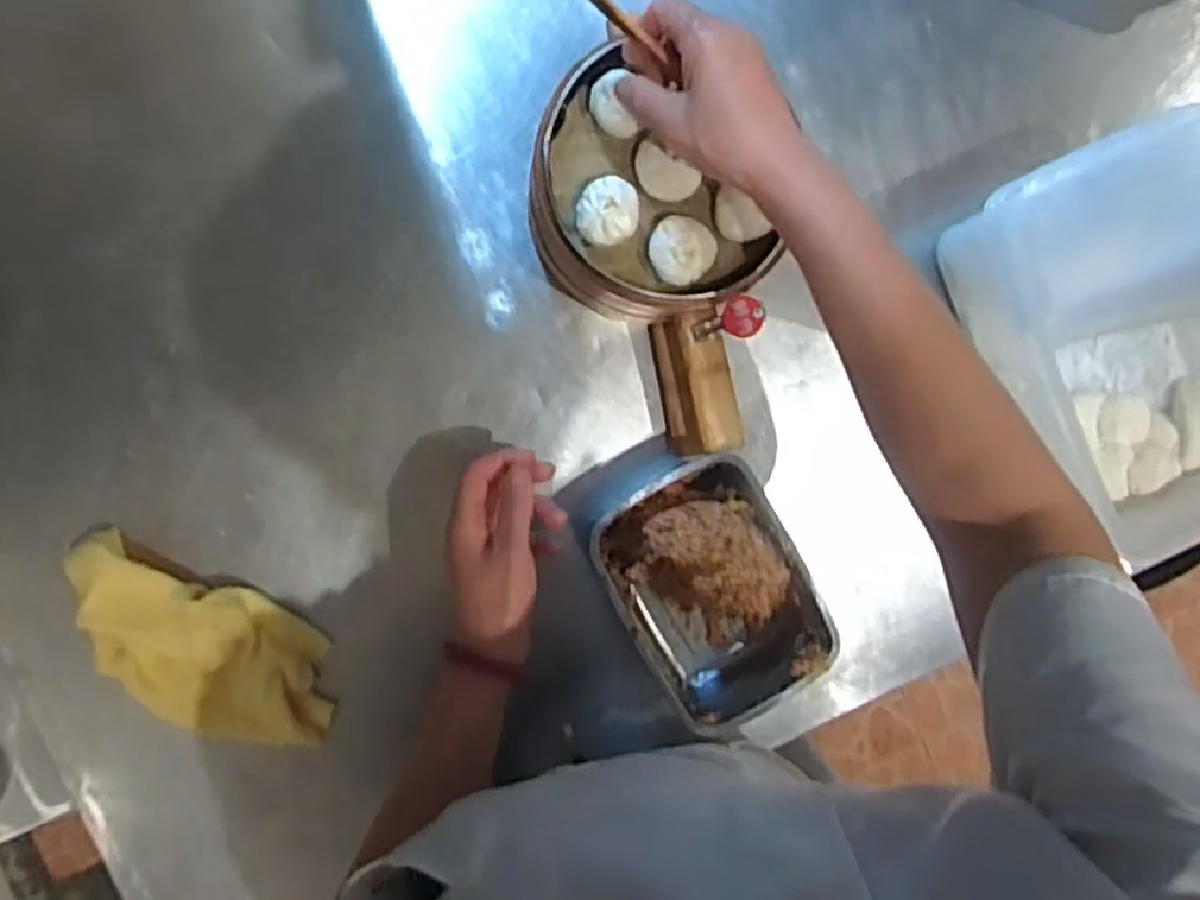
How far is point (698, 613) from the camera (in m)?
0.595
